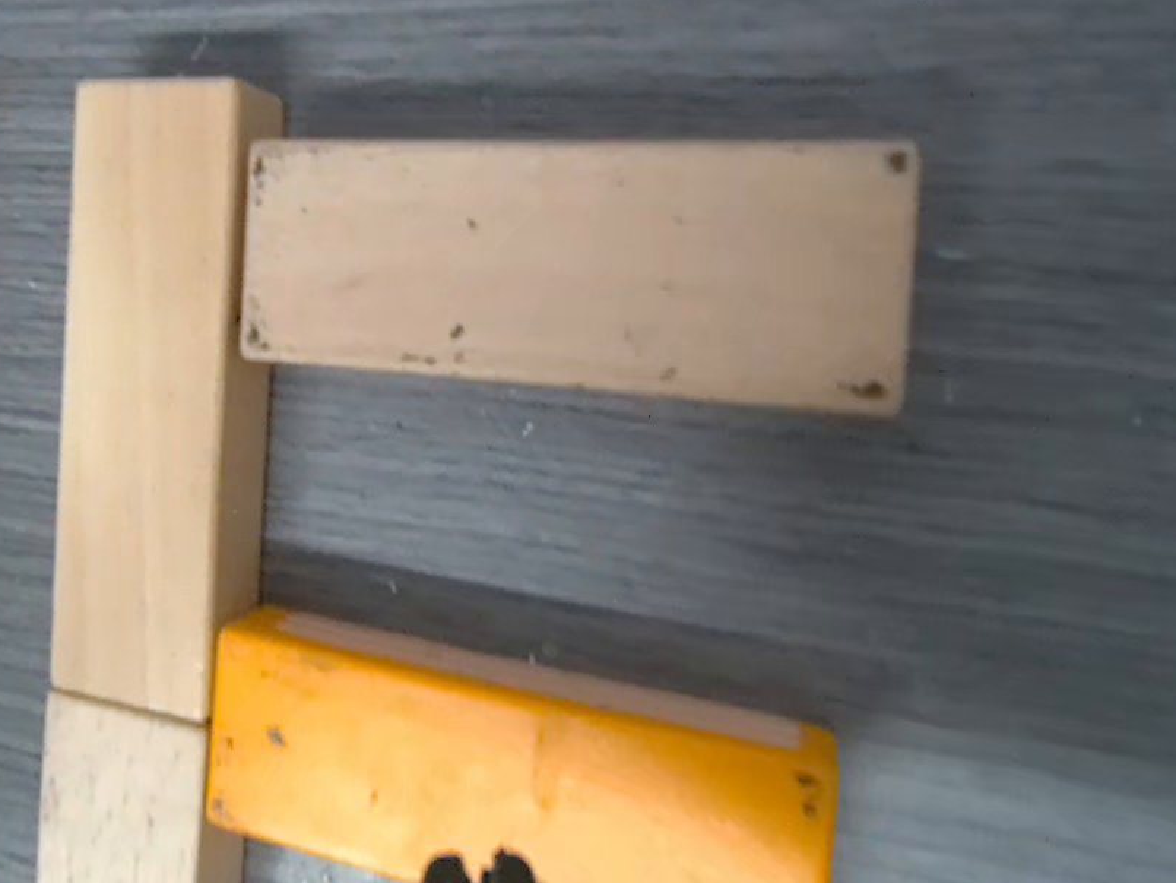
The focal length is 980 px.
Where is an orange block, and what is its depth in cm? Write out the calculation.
Location: (390, 750)
Edge pixels: (211, 716), (829, 871)
Span in the image = sqrt((829 - 211)^2 + (871 - 716)^2) = 637 px
True span ≈ 8.8 cm
Distance from the camera = focal length * true span / span in the image = 980 * 8.8 / 637 = 13.5 cm
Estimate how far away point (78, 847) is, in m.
0.155
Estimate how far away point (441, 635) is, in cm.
15.0
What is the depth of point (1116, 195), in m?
0.118
